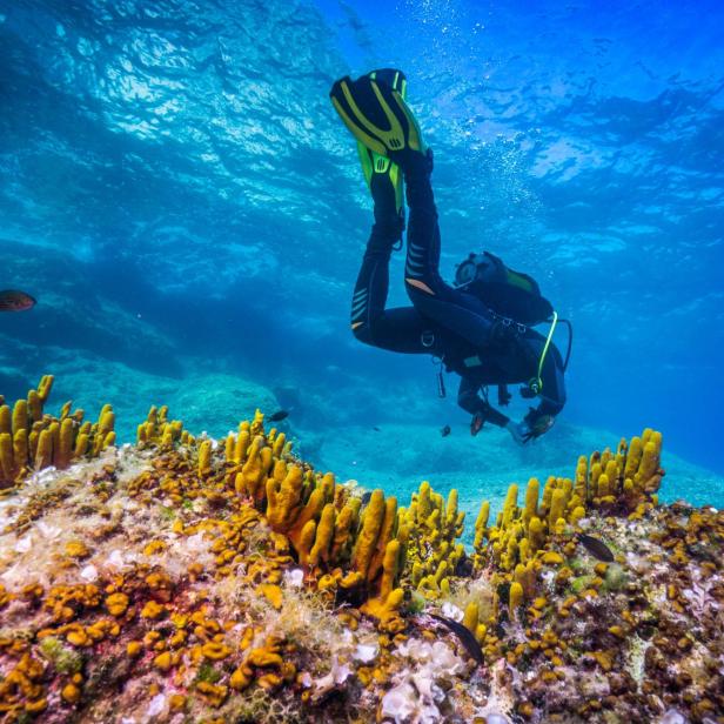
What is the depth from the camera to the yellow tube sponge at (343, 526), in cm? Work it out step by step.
Edges: (351, 497), (339, 563)
True span across the line of sight ~ 40.0 cm
Span in pixels = sqrt((351 - 339)**2 + (563 - 497)**2) = 67 px
Focal length ~ 380 px
Distance = focal length * true span / span in pixels = 380 * 40.0 / 67 = 226.9 cm
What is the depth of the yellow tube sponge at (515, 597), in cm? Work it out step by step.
Edges: (515, 581), (514, 617)
True span across the line of sight ~ 22.6 cm
Span in pixels = sqrt((515 - 514)**2 + (617 - 581)**2) = 36 px
Distance = focal length * true span / span in pixels = 380 * 22.6 / 36 = 238.6 cm
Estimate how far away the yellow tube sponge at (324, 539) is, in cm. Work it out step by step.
Edges: (327, 504), (318, 566)
True span across the line of sight ~ 35.4 cm
Span in pixels = sqrt((327 - 318)**2 + (566 - 504)**2) = 63 px
Distance = focal length * true span / span in pixels = 380 * 35.4 / 63 = 213.5 cm
